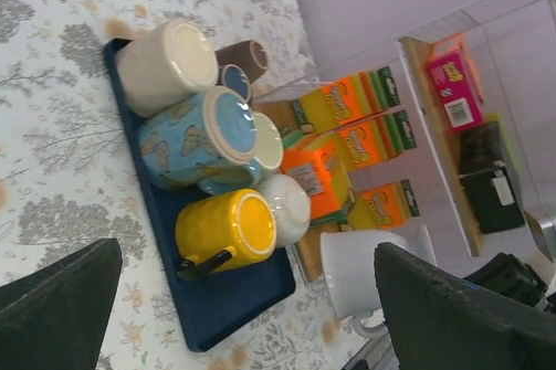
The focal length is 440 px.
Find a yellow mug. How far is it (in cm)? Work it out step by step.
Pixel: (226, 231)
Opposite edges: (178, 245), (274, 218)
Size in pixels = sqrt((274 - 178)^2 + (245 - 218)^2) = 100 px
Real size ≈ 11.2 cm
Distance from the camera = focal length * real size / size in pixels = 440 * 11.2 / 100 = 49.3 cm
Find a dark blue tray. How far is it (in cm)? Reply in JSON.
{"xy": [216, 305], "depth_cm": 51.7}
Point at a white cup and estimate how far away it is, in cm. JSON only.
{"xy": [345, 252], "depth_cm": 39.0}
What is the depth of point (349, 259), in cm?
38.6
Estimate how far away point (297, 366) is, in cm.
61.5
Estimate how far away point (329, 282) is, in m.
0.39
